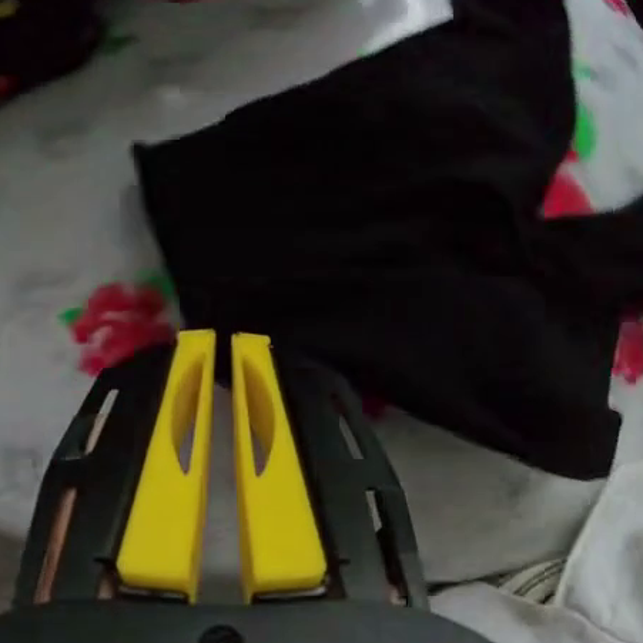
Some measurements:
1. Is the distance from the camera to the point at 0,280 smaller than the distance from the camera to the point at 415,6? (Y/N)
Y.
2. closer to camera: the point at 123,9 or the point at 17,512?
point at 17,512
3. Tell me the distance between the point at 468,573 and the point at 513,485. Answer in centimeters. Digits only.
8.4
